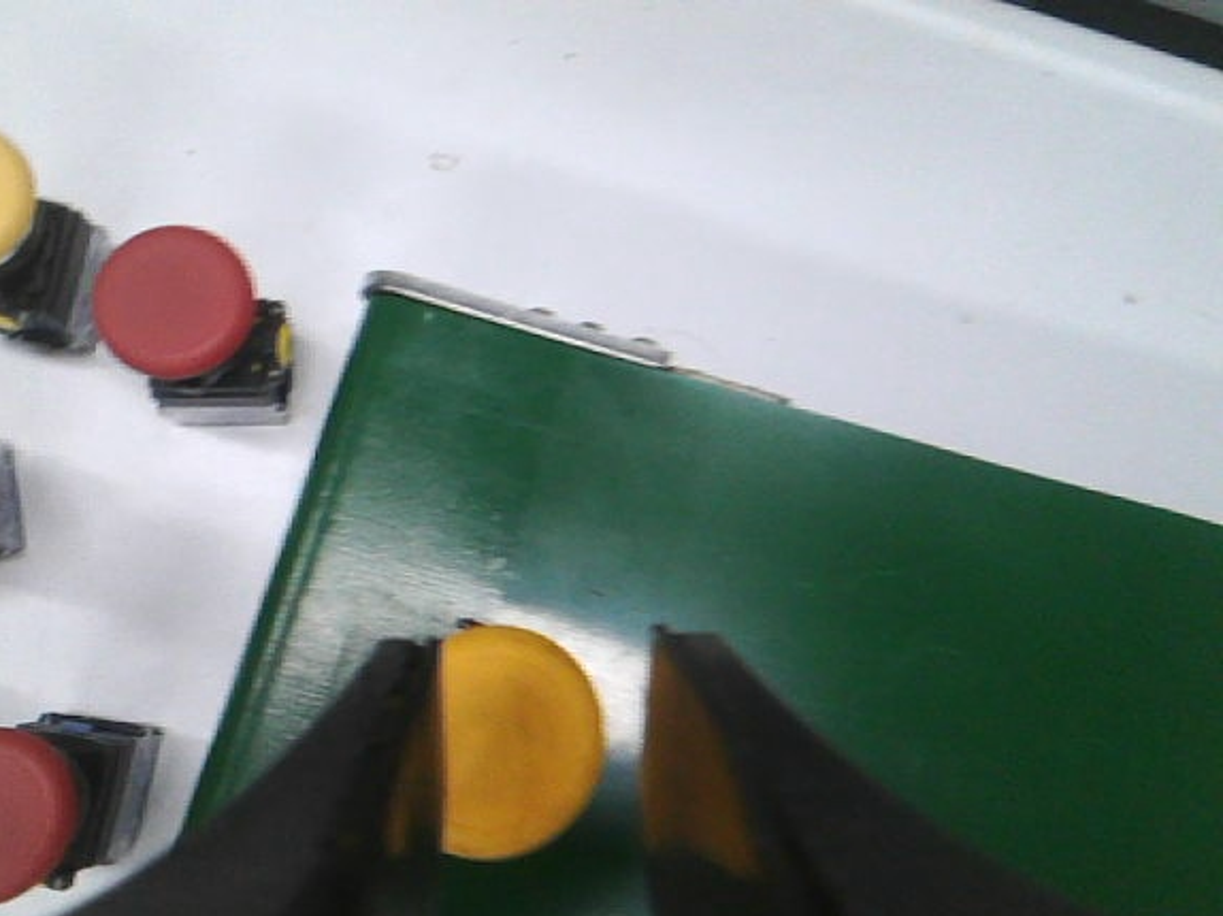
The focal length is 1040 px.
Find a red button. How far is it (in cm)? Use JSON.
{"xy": [173, 299], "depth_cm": 25.2}
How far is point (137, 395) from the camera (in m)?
0.322
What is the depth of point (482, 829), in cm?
20.0
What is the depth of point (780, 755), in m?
0.090
